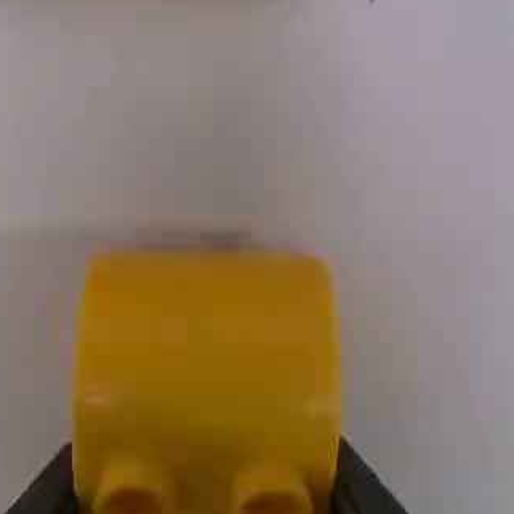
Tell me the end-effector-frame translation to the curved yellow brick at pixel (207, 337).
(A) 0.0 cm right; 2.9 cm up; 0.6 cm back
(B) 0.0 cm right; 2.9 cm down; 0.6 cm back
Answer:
A
